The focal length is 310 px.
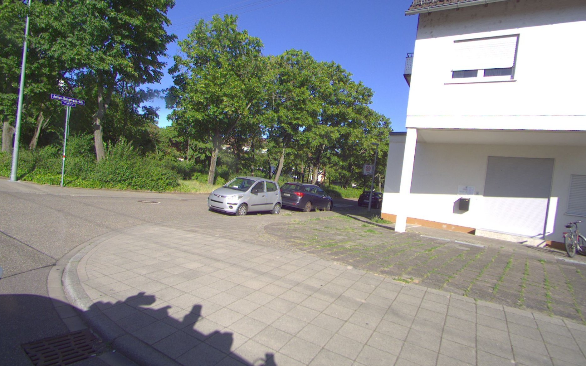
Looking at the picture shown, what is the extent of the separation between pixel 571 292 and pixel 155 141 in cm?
4397

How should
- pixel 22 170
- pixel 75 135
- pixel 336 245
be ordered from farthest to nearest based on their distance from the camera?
1. pixel 75 135
2. pixel 22 170
3. pixel 336 245

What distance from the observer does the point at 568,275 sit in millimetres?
6452

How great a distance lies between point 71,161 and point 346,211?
14868 mm

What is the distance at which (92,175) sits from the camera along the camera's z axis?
14.9m

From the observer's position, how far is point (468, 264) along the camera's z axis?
634 cm

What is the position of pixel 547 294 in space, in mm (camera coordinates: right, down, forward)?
(3963, 1681, 4781)

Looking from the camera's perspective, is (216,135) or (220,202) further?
(216,135)

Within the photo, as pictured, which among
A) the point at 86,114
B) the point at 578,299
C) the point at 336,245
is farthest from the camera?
the point at 86,114

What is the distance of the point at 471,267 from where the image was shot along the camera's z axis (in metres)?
6.10

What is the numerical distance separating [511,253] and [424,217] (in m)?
4.56

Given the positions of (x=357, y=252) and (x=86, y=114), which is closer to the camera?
(x=357, y=252)

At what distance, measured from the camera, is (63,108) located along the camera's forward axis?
15.4m

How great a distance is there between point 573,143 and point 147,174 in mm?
18161

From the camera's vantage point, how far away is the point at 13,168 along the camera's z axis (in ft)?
42.2

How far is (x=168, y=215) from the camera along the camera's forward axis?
10201 millimetres

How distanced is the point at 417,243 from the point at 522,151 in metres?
5.98

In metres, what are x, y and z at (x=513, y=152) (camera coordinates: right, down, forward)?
(8.00, -1.05, 11.24)

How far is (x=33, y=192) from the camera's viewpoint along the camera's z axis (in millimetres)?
11359

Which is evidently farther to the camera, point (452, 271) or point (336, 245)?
point (336, 245)

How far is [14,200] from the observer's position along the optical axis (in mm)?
9272

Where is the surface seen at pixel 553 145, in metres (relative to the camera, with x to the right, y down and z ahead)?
(8.69, -1.22, 10.34)

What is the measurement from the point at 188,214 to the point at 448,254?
830 cm
